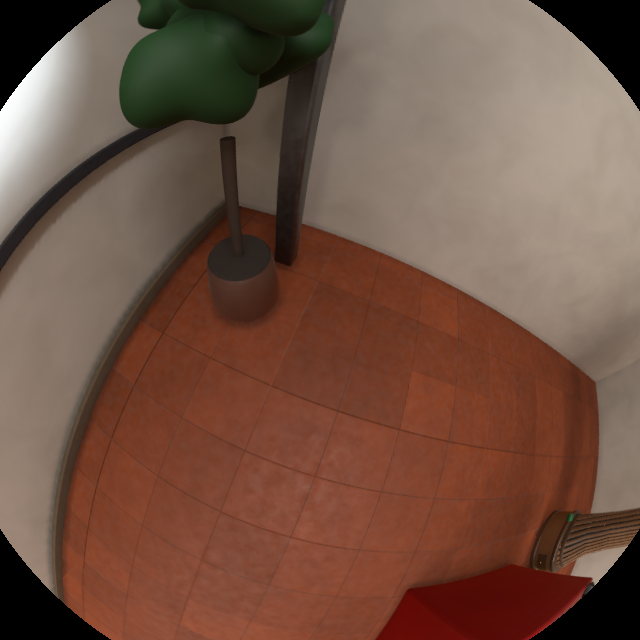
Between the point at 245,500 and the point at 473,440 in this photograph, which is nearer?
the point at 245,500

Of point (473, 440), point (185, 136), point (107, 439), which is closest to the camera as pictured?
point (107, 439)

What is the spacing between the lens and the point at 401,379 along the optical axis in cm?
117.4

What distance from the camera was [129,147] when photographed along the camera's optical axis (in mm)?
556

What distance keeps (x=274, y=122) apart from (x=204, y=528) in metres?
2.174

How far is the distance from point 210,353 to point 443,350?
1.358 m

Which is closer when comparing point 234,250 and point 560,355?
point 234,250

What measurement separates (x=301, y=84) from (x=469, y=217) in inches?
46.22

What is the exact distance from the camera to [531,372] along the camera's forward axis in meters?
1.366

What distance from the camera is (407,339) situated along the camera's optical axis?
4.267 feet

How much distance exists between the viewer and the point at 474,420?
1109 mm

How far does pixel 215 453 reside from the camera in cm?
84.8

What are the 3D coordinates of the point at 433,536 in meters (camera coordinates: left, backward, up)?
(-0.618, -0.744, -1.178)

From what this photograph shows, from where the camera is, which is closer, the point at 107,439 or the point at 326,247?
the point at 107,439

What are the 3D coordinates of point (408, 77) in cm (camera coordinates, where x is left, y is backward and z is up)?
(-42.0, -59.2, 115.1)

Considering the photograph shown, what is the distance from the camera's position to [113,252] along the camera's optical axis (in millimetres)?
768

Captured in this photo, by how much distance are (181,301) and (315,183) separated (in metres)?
1.107

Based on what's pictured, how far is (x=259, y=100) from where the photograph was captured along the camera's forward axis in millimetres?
878

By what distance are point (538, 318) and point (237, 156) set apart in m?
2.801

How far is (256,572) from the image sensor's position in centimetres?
57.2

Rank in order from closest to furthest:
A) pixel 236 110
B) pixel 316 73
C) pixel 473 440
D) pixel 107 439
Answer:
pixel 236 110
pixel 316 73
pixel 107 439
pixel 473 440

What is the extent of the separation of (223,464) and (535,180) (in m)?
2.168

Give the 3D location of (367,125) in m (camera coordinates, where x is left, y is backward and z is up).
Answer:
(-0.252, -0.897, 1.030)
